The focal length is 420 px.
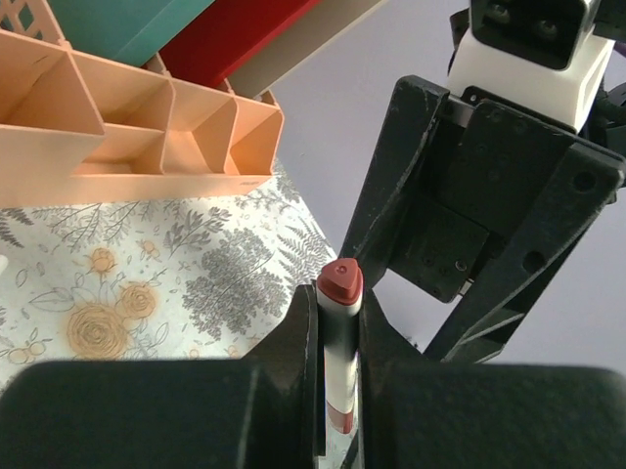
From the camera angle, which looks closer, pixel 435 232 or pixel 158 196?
pixel 435 232

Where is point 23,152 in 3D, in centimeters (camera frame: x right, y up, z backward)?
(-15.6, 4.4, -24.0)

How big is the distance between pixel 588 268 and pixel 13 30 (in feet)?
2.232

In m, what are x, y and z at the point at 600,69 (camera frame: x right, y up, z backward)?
(0.112, 0.064, -0.155)

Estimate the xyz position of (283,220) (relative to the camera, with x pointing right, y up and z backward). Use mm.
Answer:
(-38, 18, -554)

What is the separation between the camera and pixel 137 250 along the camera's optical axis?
35.3cm

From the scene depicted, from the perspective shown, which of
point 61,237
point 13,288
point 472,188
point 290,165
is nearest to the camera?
point 472,188

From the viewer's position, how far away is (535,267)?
15.1cm

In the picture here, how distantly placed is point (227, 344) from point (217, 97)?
22.6cm

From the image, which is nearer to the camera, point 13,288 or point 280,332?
point 280,332

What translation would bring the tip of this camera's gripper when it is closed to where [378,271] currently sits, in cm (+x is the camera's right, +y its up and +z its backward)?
(2.2, 0.2, -5.7)

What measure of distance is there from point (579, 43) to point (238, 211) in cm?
39.0

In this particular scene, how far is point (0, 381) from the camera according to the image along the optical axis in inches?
9.50

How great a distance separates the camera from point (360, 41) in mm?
609

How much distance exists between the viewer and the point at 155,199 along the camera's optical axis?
15.50 inches

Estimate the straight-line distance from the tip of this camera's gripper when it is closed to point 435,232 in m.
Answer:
0.072

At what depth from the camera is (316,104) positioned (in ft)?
2.155

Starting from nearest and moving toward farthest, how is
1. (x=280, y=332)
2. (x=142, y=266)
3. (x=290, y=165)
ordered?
(x=280, y=332)
(x=142, y=266)
(x=290, y=165)

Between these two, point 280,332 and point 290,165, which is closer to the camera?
point 280,332

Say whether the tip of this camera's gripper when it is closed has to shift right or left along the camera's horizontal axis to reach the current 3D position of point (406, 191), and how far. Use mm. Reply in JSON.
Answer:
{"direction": "right", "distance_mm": 31}

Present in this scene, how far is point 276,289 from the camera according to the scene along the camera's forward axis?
473 millimetres

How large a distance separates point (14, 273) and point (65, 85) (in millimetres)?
121

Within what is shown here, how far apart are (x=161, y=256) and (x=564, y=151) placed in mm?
317

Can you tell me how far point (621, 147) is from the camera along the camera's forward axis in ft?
0.667

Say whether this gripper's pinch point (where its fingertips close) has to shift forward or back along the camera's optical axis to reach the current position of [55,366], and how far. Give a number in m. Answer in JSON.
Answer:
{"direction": "back", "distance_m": 0.113}

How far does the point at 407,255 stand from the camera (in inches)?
8.35

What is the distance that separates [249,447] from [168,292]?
0.344 metres
